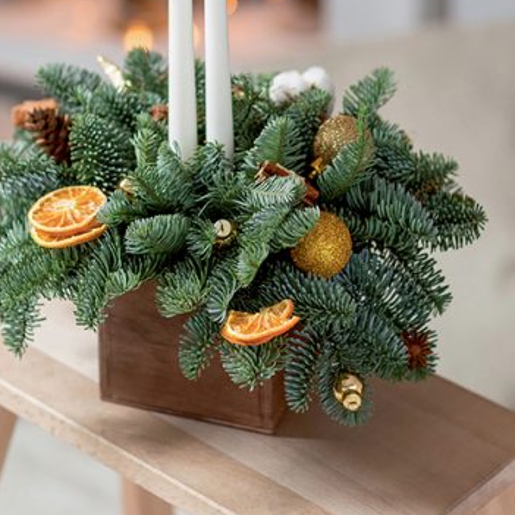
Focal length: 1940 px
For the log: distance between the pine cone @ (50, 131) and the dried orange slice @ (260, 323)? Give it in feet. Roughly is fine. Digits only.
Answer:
1
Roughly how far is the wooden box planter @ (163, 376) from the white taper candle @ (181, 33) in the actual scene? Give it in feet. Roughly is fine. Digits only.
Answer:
1
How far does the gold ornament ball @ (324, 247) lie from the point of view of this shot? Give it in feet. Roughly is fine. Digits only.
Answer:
5
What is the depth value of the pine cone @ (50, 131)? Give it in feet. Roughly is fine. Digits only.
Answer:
5
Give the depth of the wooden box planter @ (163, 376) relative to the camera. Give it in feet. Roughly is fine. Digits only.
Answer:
5
